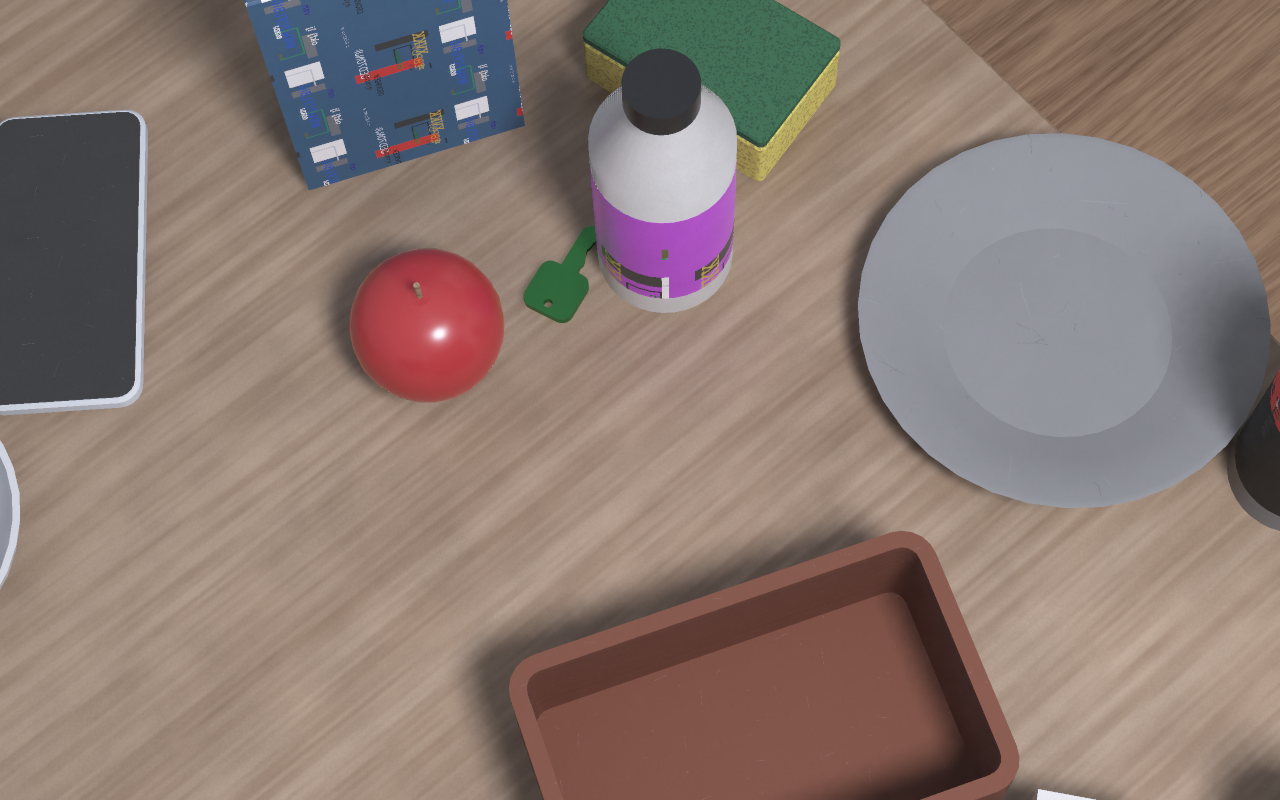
Q: How far is the spot at (491, 292) from me, looking through this camera? Reply in plain English.
A: Around 93 centimeters.
Q: How far is the key at (561, 282) from me, looking through this camera? Reply in plain English.
A: Around 97 centimeters.
Q: How far is the bottle at (663, 184) from me, looking through this camera? Reply in plain English.
A: Around 87 centimeters.
Q: How far is the spot at (419, 480) from me, looking through this camera? Reply in plain English.
A: Around 94 centimeters.
